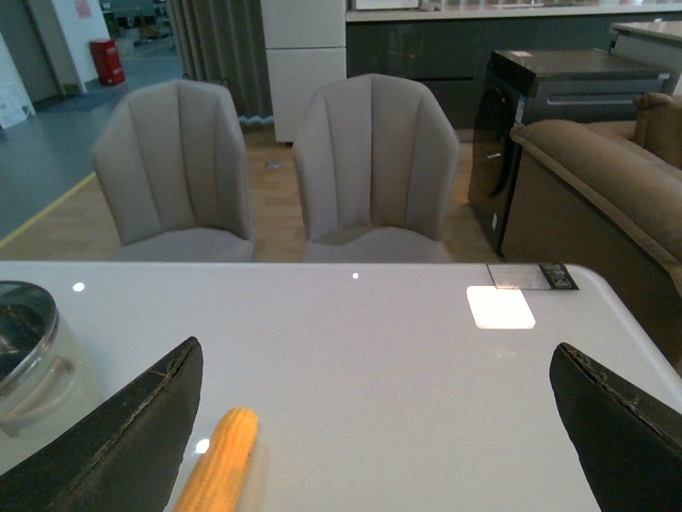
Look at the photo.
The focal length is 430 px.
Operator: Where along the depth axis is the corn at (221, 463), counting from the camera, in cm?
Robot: 39.3 centimeters.
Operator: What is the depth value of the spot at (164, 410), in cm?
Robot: 8.1 centimeters.
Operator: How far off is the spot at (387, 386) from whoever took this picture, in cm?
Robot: 54.2 centimeters.
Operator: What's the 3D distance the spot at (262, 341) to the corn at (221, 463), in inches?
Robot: 9.3 inches.
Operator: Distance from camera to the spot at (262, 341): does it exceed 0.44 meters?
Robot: Yes.
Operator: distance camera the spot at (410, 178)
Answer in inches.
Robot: 48.5 inches.
